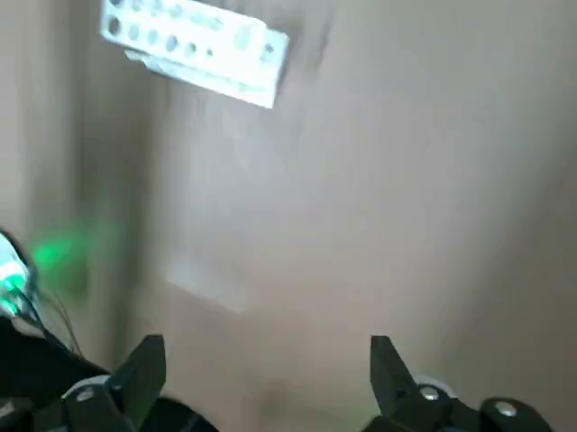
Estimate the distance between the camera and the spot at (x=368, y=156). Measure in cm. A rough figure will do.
approximately 49 cm
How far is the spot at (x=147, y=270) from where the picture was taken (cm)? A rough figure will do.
approximately 69 cm
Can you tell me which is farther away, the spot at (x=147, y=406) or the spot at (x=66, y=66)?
the spot at (x=66, y=66)
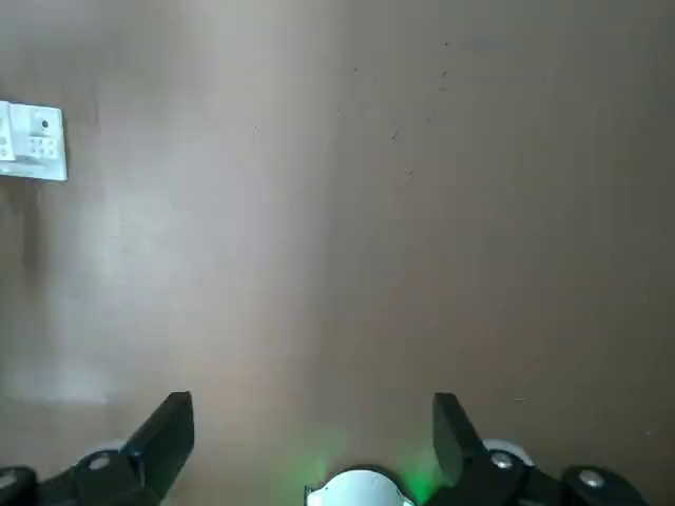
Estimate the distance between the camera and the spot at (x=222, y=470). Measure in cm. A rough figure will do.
approximately 71 cm
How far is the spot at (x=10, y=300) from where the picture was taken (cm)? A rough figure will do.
approximately 64 cm
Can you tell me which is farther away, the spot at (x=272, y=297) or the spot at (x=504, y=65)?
the spot at (x=272, y=297)
